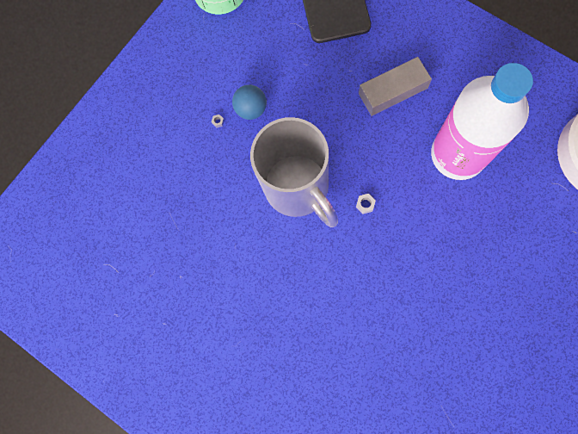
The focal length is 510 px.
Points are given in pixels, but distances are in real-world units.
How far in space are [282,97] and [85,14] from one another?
130.6 centimetres

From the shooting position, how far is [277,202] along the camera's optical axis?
535 mm

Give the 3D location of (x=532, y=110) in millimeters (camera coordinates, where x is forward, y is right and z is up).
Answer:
(589, 287, 125)

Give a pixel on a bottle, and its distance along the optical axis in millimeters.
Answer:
(482,121), 446 millimeters

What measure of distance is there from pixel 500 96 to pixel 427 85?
0.618 feet

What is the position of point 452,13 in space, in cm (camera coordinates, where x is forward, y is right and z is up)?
(62.3, 20.3, 25.2)

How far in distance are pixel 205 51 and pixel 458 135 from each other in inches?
13.07

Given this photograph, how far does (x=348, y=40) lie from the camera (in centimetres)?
62.5

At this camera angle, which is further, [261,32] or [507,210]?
[261,32]

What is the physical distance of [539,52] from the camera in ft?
1.981

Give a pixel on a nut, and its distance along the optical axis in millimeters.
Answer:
[367, 198], 574 millimeters

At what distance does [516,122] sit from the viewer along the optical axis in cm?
44.5

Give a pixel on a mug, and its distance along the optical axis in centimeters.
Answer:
(293, 166), 59.2 centimeters

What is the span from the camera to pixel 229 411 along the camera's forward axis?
544mm

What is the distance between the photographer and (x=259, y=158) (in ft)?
1.715

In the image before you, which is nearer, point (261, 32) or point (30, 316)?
point (30, 316)

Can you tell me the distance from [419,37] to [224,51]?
9.49 inches

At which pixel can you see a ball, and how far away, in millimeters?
[249,102], 576 millimeters

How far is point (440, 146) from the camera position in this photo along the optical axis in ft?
1.778

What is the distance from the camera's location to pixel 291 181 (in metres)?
0.588
